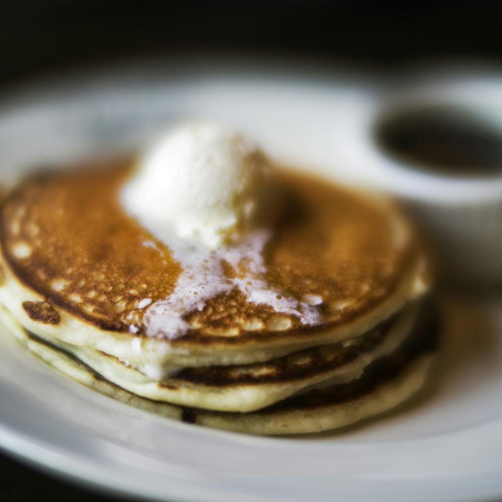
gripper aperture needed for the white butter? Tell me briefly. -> About 0.038 metres.
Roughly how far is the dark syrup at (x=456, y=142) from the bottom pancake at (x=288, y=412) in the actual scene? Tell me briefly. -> approx 0.127 metres
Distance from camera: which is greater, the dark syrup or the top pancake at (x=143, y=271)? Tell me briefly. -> The dark syrup is the farther one.
